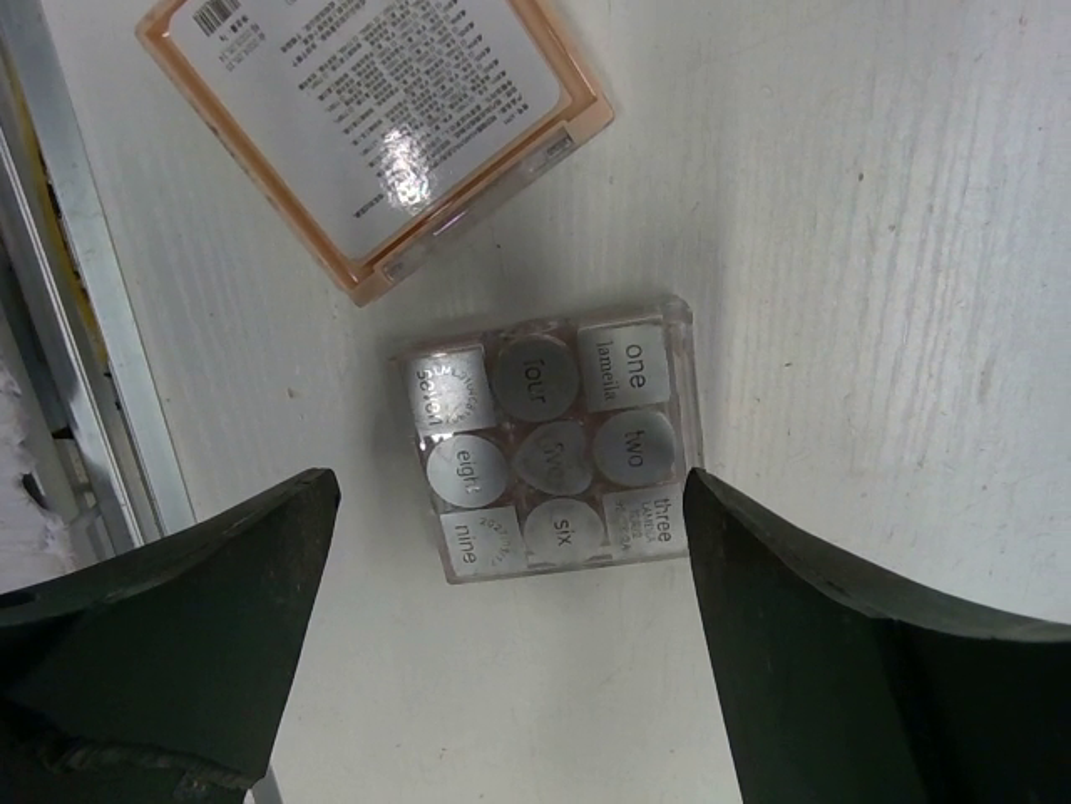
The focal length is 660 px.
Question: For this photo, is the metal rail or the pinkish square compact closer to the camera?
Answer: pinkish square compact

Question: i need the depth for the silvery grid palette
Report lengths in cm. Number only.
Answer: 15.8

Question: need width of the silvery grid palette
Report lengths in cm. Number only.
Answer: 6.7

